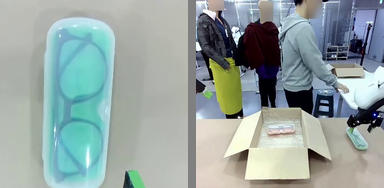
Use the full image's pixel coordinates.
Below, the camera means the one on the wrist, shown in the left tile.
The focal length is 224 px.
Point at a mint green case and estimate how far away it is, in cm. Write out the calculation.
Position in the image: (76, 106)
Edges: (43, 104), (110, 108)
Size in the image = √((110 - 43)² + (108 - 104)²) = 67 px
Actual size ≈ 6.5 cm
Depth = focal length × actual size / size in the image = 224 × 6.5 / 67 = 21.7 cm
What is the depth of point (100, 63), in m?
0.194
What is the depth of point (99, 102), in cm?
20.2
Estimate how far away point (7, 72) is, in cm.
21.2
